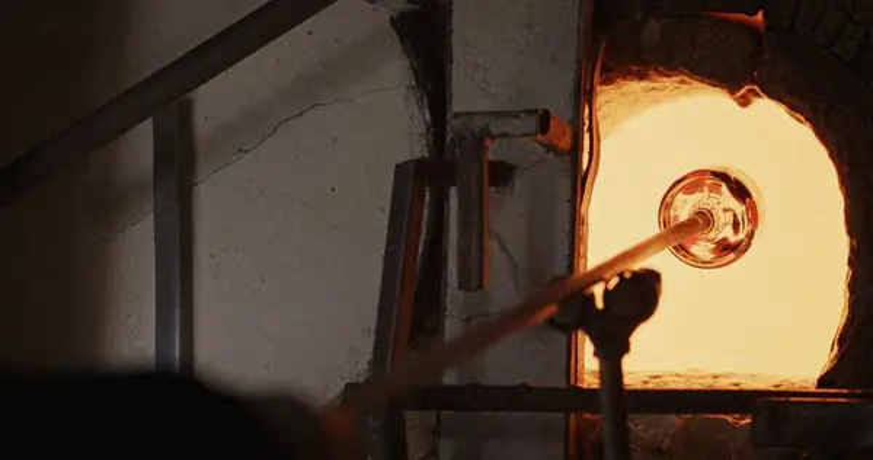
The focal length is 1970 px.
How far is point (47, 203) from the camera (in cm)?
299.0
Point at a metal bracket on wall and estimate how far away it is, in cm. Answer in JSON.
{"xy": [172, 238], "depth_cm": 293.2}
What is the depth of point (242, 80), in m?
2.939
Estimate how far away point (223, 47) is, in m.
2.741
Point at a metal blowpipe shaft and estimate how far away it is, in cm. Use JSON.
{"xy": [518, 316], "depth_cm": 220.9}
